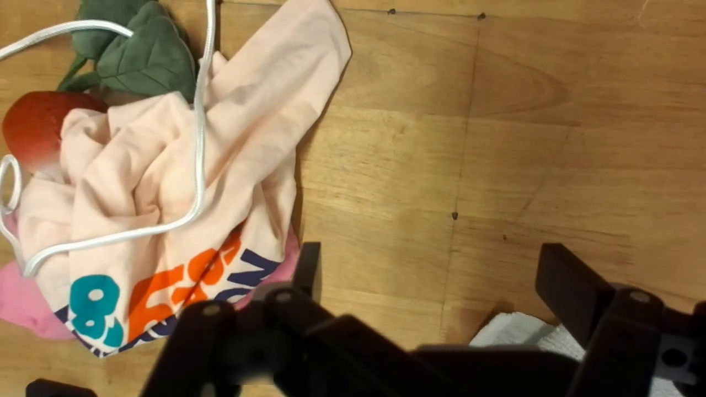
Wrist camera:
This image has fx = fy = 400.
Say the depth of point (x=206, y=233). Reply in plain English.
I'd estimate 28.9 cm.
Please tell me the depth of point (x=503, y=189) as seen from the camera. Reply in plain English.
Around 32.1 cm.
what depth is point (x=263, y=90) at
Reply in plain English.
Maybe 29.7 cm.
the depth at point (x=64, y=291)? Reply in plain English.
About 29.2 cm.
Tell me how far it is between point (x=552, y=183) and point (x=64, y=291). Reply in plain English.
It's about 37.3 cm.
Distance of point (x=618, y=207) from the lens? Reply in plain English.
That's 30.9 cm.
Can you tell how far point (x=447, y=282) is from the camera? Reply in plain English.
Maybe 33.7 cm.
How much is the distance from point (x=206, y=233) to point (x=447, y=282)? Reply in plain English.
Roughly 19.4 cm in a straight line.
